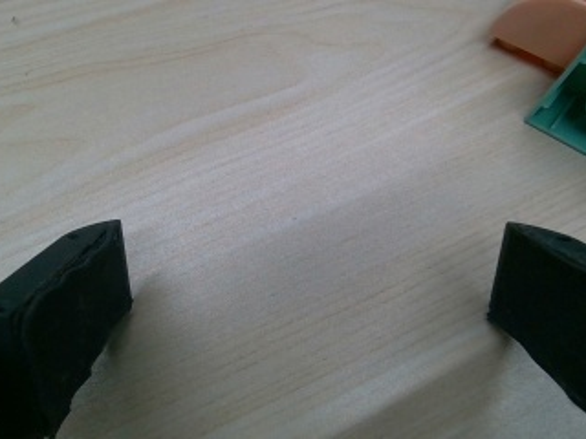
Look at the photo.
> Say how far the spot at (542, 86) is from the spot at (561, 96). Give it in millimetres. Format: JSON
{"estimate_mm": 12}
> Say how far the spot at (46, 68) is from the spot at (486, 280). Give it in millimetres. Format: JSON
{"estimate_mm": 153}
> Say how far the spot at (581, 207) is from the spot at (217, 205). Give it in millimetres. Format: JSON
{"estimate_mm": 102}
